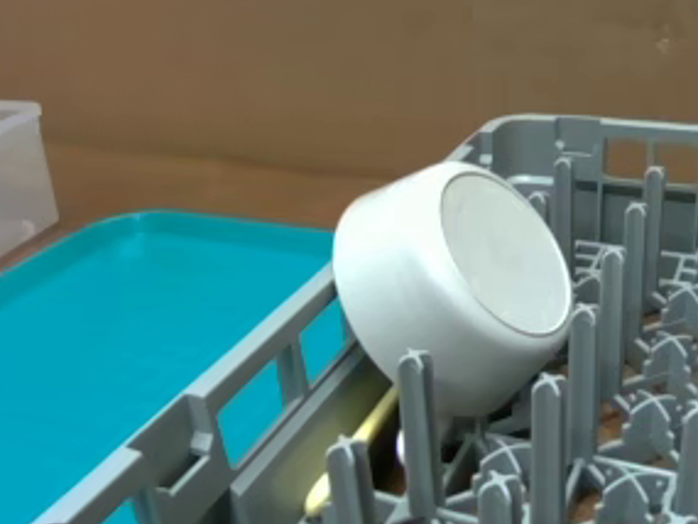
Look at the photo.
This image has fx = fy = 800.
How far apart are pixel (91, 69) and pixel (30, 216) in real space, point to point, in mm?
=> 269 mm
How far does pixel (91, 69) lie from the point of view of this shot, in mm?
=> 882 mm
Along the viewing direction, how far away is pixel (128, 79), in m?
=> 0.856 m
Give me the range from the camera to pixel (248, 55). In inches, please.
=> 29.6 in
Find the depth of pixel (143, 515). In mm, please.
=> 259 mm
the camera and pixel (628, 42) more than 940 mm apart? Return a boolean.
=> False
